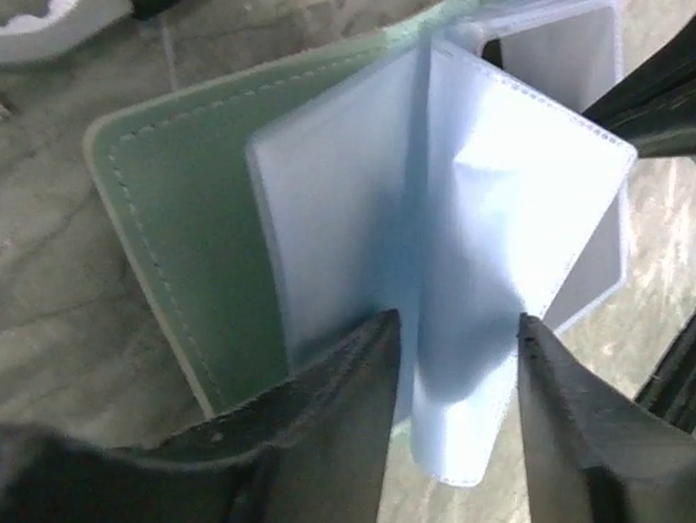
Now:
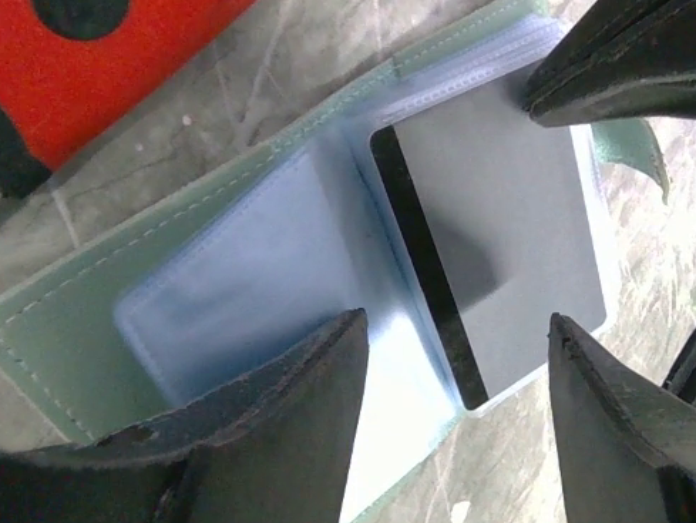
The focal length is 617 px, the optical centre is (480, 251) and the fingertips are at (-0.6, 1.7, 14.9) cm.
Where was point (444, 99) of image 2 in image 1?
[531, 26]
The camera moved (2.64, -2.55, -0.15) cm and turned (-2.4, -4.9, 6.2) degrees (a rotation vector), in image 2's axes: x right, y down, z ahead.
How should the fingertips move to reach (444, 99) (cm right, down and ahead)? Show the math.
Same point in image 1: (531, 26)
Lens distortion: small
Corrected for the turn = (531, 26) rotated by (2.4, 4.9, -6.2) degrees = (559, -13)
Shift in x = 559 − 444 = 115 px
Pixels from centre = 559 − 480 = 79 px
Depth = (focal length × move right − pixels from centre × move ahead) / shift = (617 × 2.64 − 79 × (-0.15)) / 115 = (1628.88 − (-11.85)) / 115 = 1640.73 / 115 = 14.3 cm
Right of the camera = (x − centre x) × depth / focal length = (444 − 480) × 14.3 / 617 = -0.8 cm
Down from the camera = (y − centre y) × depth / focal length = (99 − 251) × 14.3 / 617 = -3.5 cm
From the fingertips = (right, down, depth) − fingertips = (-0.8, -3.5, 14.3) − (-0.6, 1.7, 14.9) = (-0.2, -5.2, -0.6) cm
Would closing now pinch that exact spot? no
